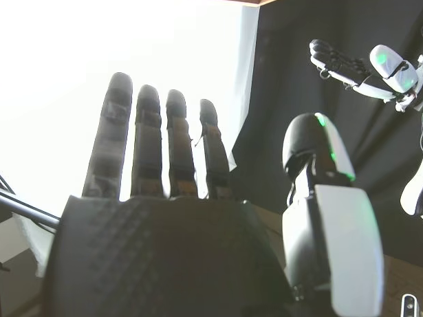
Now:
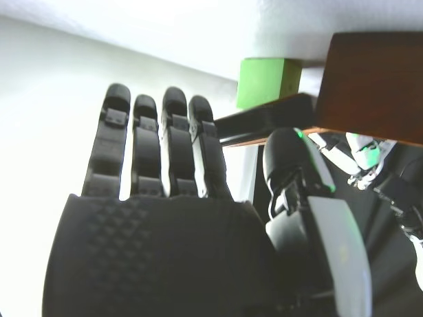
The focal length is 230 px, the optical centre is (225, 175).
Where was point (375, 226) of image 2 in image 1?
[378, 124]
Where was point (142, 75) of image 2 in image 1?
out of view
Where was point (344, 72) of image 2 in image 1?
out of view
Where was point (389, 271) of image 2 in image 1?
[382, 170]
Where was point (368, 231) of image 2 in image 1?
[369, 129]
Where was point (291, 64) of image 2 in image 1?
out of view
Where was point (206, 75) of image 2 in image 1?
out of view
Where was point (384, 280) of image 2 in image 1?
[375, 179]
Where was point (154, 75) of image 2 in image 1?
out of view
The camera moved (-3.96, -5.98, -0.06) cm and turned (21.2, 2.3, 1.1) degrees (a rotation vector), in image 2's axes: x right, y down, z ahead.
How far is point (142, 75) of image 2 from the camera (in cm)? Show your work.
In image 1: out of view, so can't triangulate
Estimated depth: about 41.0 cm
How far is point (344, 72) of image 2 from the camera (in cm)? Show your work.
In image 1: out of view, so can't triangulate
Estimated depth: about 17.8 cm
